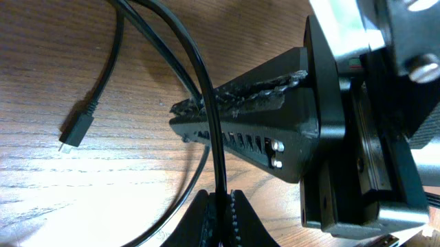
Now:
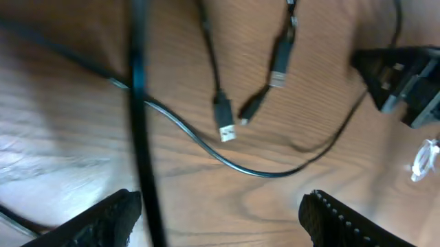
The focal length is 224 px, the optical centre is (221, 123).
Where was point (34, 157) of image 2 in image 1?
out of view
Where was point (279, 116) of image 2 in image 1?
hidden
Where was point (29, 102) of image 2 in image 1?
out of view
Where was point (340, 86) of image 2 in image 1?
hidden
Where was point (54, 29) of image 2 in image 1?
out of view
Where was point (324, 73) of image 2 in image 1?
[246, 52]
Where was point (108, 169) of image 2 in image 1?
out of view
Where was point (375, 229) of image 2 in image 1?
on the gripper
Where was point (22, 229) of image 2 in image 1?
out of view
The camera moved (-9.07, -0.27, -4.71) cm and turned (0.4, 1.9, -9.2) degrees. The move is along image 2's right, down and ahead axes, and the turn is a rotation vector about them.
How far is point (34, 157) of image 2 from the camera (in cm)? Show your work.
Match in image 1: out of view, so can't triangulate
Depth by eye ≈ 12.6 cm
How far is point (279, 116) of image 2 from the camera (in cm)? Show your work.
Match in image 1: hidden, so can't triangulate
Depth by eye ≈ 22.9 cm
